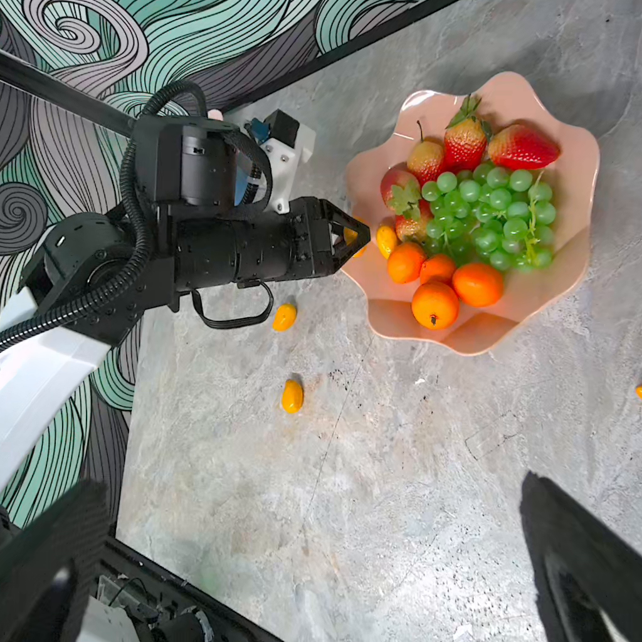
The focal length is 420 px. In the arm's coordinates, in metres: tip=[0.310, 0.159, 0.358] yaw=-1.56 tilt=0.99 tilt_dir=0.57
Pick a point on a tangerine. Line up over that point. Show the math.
Tangerine: pixel (477, 280)
Where the gripper would land: (569, 432)
Error right in the picture ≈ -0.040 m
Error up in the picture ≈ 0.117 m
Picture right, in the arm's axes = (cos(yaw), sin(yaw)) = (cos(-1.56), sin(-1.56)) = (0.011, -1.000)
Picture up, in the arm's axes = (-sin(yaw), cos(yaw)) = (1.000, 0.011)
Move = error right × picture right + error up × picture up = -0.040 × (0.011, -1.000) + 0.117 × (1.000, 0.011) = (0.117, 0.041) m
Goal = tip + move = (0.310, 0.159) + (0.117, 0.041) = (0.427, 0.200) m
Length of the move = √(0.117² + 0.041²) = 0.124 m
Lined up already (within 0.02 m)? 0.124 ≥ 0.02, so no
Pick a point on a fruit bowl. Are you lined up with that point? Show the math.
Fruit bowl: pixel (511, 103)
Where the gripper would land: (569, 432)
Error right in the picture ≈ 0.010 m, after correcting for the viewing angle (in raw pixels, the point is left of the landing spot)
Error up in the picture ≈ 0.266 m
Picture right, in the arm's axes = (cos(yaw), sin(yaw)) = (cos(-1.56), sin(-1.56)) = (0.011, -1.000)
Picture up, in the arm's axes = (-sin(yaw), cos(yaw)) = (1.000, 0.011)
Move = error right × picture right + error up × picture up = 0.010 × (0.011, -1.000) + 0.266 × (1.000, 0.011) = (0.266, -0.007) m
Goal = tip + move = (0.310, 0.159) + (0.266, -0.007) = (0.576, 0.152) m
Length of the move = √(0.266² + (-0.007)²) = 0.266 m
Lined up (within 0.02 m)? 0.266 ≥ 0.02, so no
